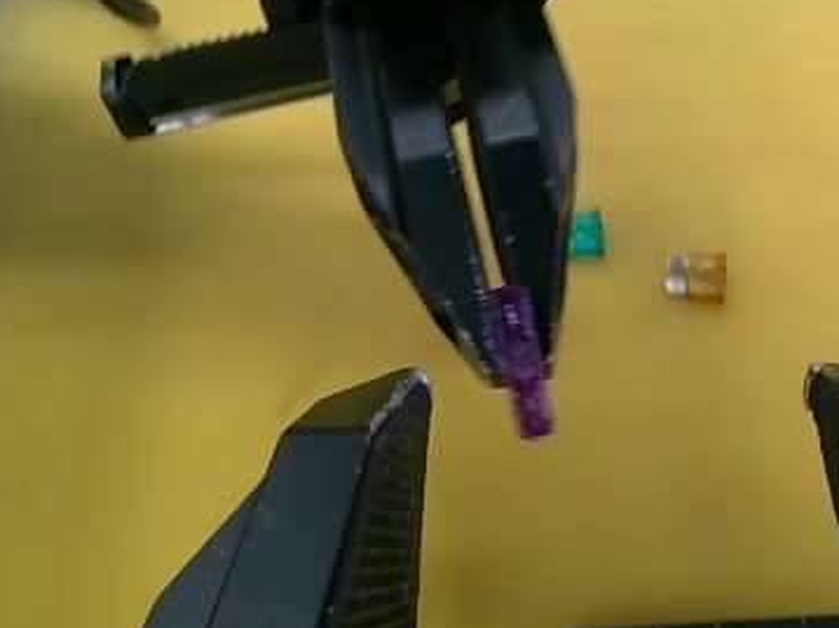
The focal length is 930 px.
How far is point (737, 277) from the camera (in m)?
0.290
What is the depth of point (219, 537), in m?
0.069
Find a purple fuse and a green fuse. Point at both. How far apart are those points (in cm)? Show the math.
Purple fuse: pixel (521, 352), depth ≈ 11.9 cm
Green fuse: pixel (589, 240), depth ≈ 28.9 cm
Gap across the image ≈ 3.4 cm
Depth gap = 28.9 - 11.9 = 17.0 cm
Total distance = sqrt(gap across the image^2 + depth gap^2) = sqrt(3.4^2 + 17.0^2) = 17.3 cm
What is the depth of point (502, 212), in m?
0.130
